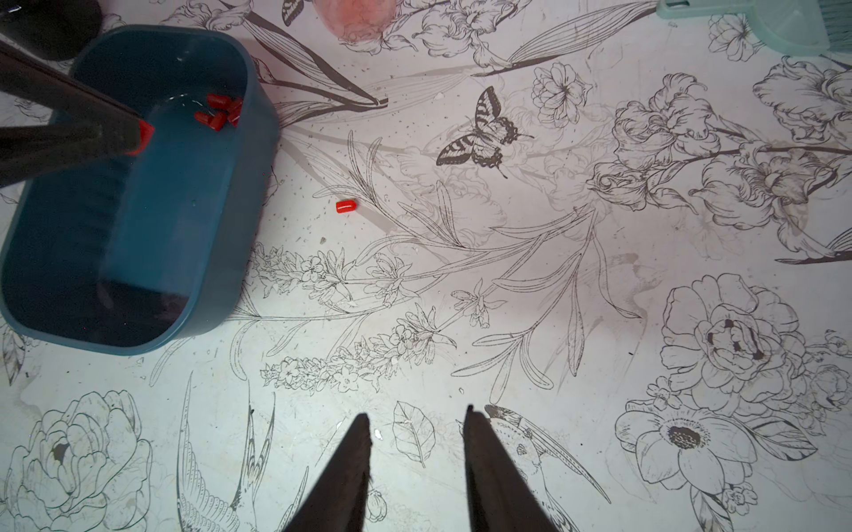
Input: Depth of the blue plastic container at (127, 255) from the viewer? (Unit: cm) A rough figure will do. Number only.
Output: 29
